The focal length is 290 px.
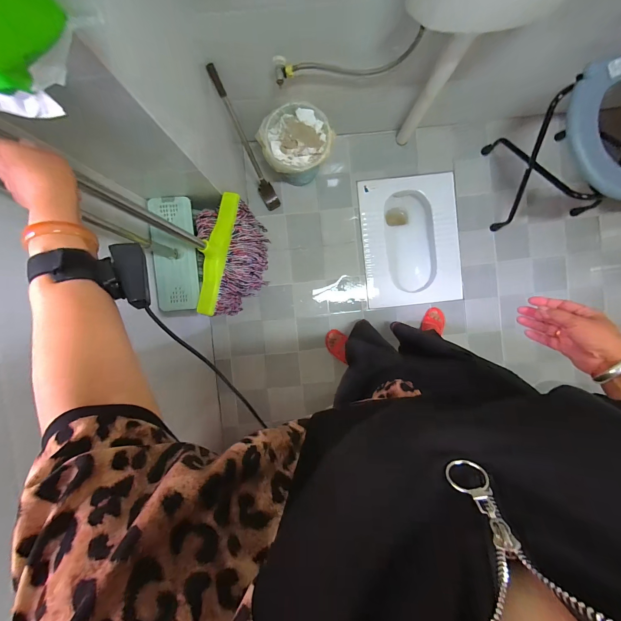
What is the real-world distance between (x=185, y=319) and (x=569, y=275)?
1786mm

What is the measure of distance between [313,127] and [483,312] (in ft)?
3.454

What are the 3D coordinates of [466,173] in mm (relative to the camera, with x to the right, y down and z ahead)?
(716, -629, 1315)

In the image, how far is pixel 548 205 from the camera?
1312 millimetres

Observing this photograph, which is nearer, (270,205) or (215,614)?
(215,614)

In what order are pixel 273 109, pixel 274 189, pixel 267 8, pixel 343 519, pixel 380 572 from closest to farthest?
pixel 380 572 < pixel 343 519 < pixel 267 8 < pixel 273 109 < pixel 274 189

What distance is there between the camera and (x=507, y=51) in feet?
3.371

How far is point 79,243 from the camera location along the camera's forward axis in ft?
0.980

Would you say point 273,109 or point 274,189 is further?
point 274,189

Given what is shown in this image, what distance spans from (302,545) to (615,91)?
1854mm

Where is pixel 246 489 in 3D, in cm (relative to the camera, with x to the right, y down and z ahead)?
(-5.0, 13.8, 22.3)

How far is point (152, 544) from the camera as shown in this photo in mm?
160

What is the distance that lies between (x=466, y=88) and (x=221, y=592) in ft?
5.055

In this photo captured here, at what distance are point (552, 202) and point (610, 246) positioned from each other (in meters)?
0.377

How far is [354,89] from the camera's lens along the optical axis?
101.8 cm

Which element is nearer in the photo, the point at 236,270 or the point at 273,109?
the point at 236,270

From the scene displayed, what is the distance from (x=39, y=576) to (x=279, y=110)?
3.998 ft

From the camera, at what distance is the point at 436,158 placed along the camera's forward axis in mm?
1293

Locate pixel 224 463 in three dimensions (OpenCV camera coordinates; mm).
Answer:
(-63, 110, 209)

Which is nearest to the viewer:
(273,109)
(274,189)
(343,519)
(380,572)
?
(380,572)

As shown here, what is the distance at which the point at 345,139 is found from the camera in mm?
1251

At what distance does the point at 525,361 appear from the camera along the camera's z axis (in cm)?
142.8

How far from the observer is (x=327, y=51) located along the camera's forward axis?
91.2 centimetres
